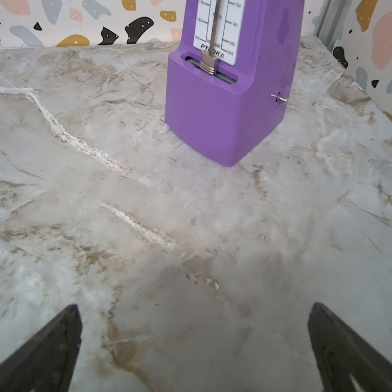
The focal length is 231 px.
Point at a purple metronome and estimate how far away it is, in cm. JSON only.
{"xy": [227, 104], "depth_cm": 17.4}
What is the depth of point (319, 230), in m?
0.175
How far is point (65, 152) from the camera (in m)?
0.220
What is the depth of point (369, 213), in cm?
18.4
